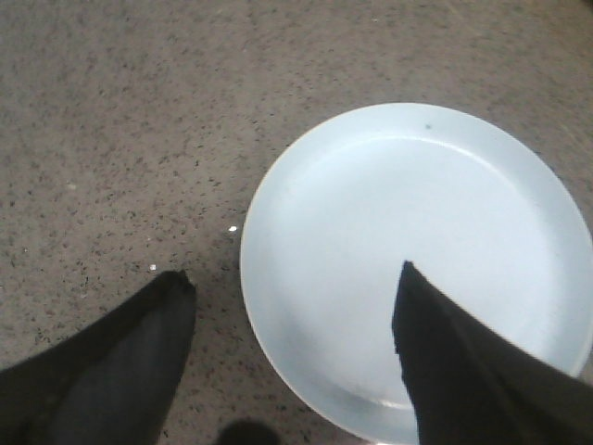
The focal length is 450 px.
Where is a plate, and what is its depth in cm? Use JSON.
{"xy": [387, 184], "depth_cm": 26.6}
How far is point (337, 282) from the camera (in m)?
0.24
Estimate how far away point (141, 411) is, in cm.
9.0
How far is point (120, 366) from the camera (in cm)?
8.1
